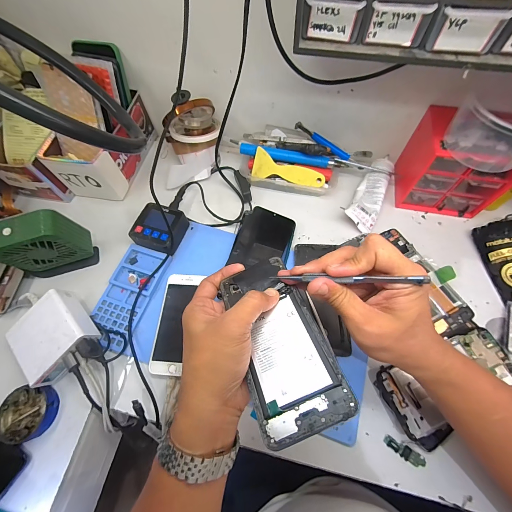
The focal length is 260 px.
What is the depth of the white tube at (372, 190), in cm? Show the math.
Opposite edges: (391, 161), (355, 226)
True span across the line of sight ≈ 12.5 cm
Apparent span = √((391 − 355)² + (226 − 161)²) = 74 px
Distance = focal length × true span ÷ apparent span = 260 × 12.5 ÷ 74 = 43.9 cm
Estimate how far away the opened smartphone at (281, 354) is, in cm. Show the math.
Opposite edges: (242, 270), (318, 434)
True span across the line of sight ≈ 16.5 cm
Apparent span = √((318 − 242)² + (434 − 270)²) = 181 px
Distance = focal length × true span ÷ apparent span = 260 × 16.5 ÷ 181 = 23.7 cm
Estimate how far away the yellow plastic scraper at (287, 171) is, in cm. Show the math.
Opposite edges: (252, 165), (325, 179)
True span across the line of sight ≈ 12.7 cm
Apparent span = √((325 − 252)² + (179 − 165)²) = 74 px
Distance = focal length × true span ÷ apparent span = 260 × 12.7 ÷ 74 = 44.6 cm
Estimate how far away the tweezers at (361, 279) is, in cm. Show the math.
Opposite edges: (273, 277), (431, 281)
True span across the line of sight ≈ 14.0 cm
Apparent span = √((431 − 273)² + (281 − 277)²) = 158 px
Distance = focal length × true span ÷ apparent span = 260 × 14.0 ÷ 158 = 23.0 cm
